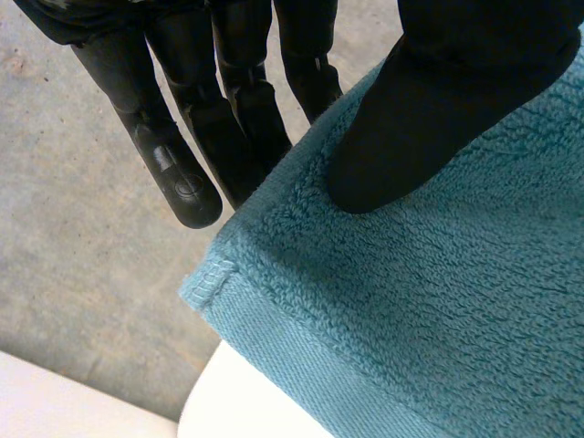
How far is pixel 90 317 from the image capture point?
0.481 m

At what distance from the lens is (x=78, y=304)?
476 millimetres

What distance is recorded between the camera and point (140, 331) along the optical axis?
0.501 metres

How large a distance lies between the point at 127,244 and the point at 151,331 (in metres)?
0.129

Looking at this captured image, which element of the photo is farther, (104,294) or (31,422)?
(104,294)

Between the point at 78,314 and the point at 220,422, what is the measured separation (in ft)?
0.805

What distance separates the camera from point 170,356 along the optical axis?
20.24 inches

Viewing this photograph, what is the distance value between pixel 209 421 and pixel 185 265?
0.203 m

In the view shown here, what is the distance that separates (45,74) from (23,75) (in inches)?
0.93

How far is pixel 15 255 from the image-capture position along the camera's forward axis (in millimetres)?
451

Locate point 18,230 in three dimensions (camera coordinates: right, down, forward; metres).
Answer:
(-0.348, 0.011, 0.450)

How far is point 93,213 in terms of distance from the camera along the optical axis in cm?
47.2

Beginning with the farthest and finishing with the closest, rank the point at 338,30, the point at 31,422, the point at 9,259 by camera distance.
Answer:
1. the point at 338,30
2. the point at 9,259
3. the point at 31,422

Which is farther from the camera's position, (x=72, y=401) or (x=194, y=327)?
(x=194, y=327)

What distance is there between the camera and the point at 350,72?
0.553m

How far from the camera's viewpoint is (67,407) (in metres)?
0.418

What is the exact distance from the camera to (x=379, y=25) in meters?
0.559

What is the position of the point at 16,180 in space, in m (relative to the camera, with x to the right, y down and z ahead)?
(-0.346, -0.053, 0.445)

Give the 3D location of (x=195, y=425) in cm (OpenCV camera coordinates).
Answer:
(-11.9, 25.0, 43.7)

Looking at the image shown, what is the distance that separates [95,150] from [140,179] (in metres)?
0.066

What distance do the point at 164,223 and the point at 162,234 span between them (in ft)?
0.055

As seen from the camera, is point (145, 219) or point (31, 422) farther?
point (145, 219)

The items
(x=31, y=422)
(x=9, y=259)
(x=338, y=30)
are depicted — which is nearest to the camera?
(x=31, y=422)
